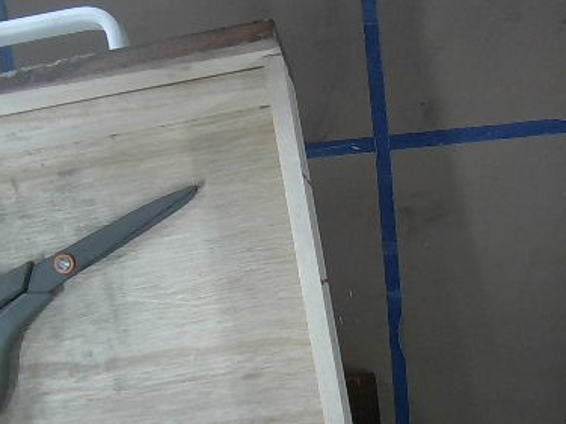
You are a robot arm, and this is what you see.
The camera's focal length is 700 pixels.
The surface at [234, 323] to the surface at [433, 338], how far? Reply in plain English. The distance is about 6.6 inches.
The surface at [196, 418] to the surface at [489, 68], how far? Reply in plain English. The distance is about 11.1 inches.
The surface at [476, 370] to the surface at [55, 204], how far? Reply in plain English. The distance is about 11.5 inches.
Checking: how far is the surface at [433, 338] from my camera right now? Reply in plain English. Estimated at 18.6 inches.
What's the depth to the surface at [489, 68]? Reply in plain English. Around 17.8 inches.
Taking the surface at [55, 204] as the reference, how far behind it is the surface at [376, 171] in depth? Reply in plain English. It's 3.1 inches farther away.
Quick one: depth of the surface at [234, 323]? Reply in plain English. About 14.5 inches from the camera.
